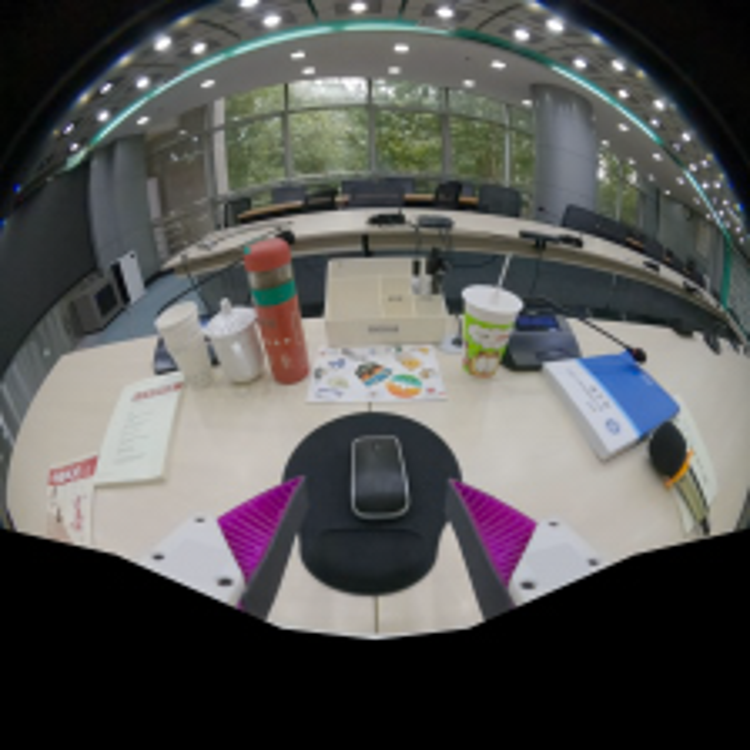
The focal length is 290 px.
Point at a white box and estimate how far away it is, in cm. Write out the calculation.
Position in the image: (369, 299)
Endpoints: (326, 301), (443, 301)
Apparent size = 443 − 326 = 117 px
Actual size ≈ 22.4 cm
Depth = focal length × actual size / apparent size = 290 × 22.4 / 117 = 55.5 cm
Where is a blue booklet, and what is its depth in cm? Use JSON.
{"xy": [614, 403], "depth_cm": 36.2}
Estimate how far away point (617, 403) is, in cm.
36.0
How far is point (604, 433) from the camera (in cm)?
31.9
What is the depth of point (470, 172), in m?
4.165
